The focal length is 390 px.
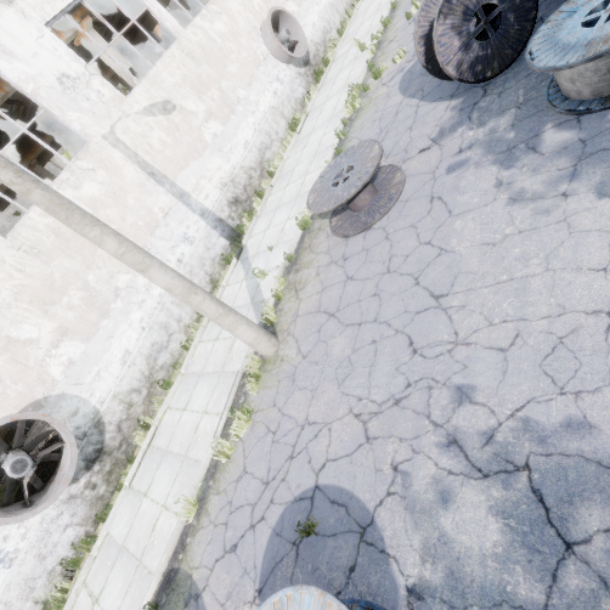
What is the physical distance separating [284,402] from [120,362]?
5.65 metres

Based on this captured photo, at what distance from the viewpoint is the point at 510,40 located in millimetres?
7719

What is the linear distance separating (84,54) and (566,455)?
32507 millimetres

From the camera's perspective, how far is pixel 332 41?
62.4ft

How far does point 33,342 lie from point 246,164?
9245 mm

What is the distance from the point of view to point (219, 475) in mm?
7371

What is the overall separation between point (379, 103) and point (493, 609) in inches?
464

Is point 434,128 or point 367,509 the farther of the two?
point 434,128

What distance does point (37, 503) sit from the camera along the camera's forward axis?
8.44 meters

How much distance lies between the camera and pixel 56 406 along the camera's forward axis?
924 centimetres

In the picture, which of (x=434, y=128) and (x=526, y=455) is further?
(x=434, y=128)

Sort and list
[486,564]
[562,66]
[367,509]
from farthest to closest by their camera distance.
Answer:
[562,66], [367,509], [486,564]

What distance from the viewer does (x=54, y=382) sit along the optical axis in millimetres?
9267

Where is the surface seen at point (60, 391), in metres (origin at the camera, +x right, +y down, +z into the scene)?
(-6.03, 2.12, 9.33)

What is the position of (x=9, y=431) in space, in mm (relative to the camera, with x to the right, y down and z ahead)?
(-17437, 7441, 22257)

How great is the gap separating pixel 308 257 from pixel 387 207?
7.50 ft

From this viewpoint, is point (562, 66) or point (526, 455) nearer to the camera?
point (526, 455)

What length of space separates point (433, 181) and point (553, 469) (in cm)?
549

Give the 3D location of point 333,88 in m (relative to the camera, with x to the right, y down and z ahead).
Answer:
(1.14, -8.95, 15.74)

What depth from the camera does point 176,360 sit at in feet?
37.7

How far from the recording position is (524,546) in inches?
149

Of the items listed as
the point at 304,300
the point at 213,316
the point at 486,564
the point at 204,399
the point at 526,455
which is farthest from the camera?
the point at 204,399

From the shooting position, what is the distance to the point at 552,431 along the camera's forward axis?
4115 mm
